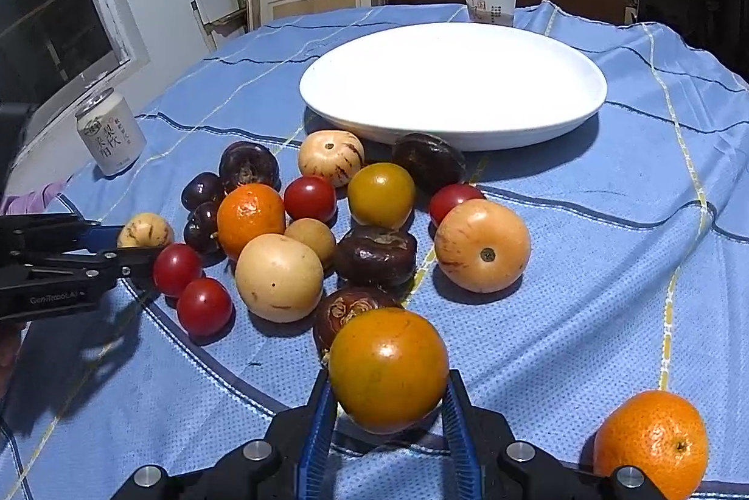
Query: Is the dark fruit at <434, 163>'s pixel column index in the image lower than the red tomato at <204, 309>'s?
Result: no
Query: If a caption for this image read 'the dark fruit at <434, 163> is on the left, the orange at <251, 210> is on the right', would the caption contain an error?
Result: yes
